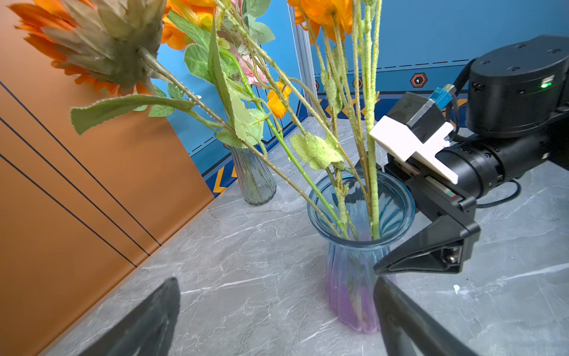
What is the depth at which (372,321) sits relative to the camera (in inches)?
11.10

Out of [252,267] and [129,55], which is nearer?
[129,55]

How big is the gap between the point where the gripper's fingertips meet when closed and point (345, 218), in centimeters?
15.8

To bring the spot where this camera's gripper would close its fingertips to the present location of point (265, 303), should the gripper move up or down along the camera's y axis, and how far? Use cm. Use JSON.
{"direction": "down", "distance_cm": 17.3}

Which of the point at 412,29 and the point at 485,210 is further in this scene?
the point at 412,29

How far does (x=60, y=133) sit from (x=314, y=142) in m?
0.510

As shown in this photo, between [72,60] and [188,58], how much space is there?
0.073 metres

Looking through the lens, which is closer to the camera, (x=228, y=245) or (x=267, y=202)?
(x=228, y=245)

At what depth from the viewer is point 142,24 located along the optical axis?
130 millimetres

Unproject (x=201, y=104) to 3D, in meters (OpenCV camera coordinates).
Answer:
(-0.062, -0.053, 0.160)

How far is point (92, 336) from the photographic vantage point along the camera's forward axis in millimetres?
416

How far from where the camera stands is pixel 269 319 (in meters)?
0.348

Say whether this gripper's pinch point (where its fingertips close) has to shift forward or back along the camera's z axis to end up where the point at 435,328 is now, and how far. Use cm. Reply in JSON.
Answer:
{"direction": "back", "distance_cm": 2.9}

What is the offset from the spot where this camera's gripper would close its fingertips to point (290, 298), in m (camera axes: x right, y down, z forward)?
(0.022, 0.161, 0.269)

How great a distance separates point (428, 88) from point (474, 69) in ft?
1.836

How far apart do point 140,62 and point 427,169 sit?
0.277 meters

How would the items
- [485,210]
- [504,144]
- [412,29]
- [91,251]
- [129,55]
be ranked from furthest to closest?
[412,29]
[91,251]
[485,210]
[504,144]
[129,55]

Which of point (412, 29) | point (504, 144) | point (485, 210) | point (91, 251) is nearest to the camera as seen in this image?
point (504, 144)

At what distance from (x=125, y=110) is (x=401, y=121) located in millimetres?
214

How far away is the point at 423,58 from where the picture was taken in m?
0.598

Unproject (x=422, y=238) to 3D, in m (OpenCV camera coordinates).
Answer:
(0.130, 0.054, 0.180)

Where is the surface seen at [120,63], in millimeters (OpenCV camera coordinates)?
(-107, -71, 135)

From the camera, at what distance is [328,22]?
7.60 inches

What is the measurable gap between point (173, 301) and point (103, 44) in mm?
143

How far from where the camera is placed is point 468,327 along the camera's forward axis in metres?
0.274

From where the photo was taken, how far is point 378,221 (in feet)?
0.700

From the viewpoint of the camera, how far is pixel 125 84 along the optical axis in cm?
15.2
